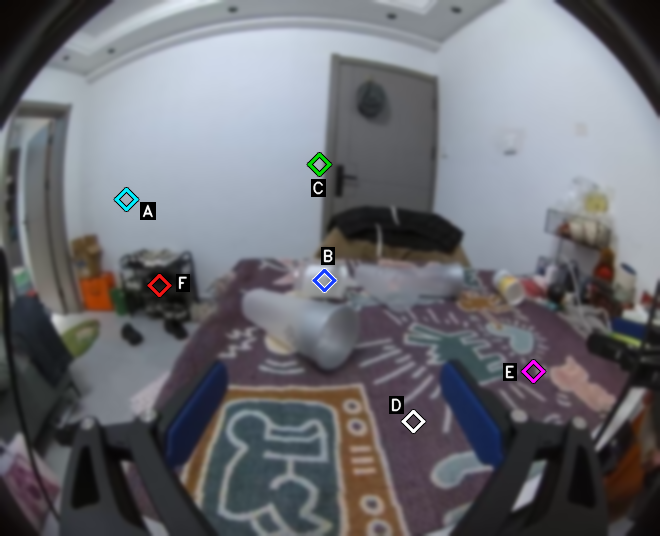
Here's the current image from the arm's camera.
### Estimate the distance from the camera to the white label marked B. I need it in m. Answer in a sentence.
The camera is 0.490 m from the white label marked B.

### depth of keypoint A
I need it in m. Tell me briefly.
1.478 m, roughly.

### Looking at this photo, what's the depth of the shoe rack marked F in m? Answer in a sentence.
It's about 1.602 m away.

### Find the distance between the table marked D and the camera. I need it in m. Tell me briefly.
About 0.235 m.

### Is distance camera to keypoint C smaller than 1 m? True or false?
False

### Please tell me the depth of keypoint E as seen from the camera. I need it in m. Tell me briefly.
Depth: 0.288 m.

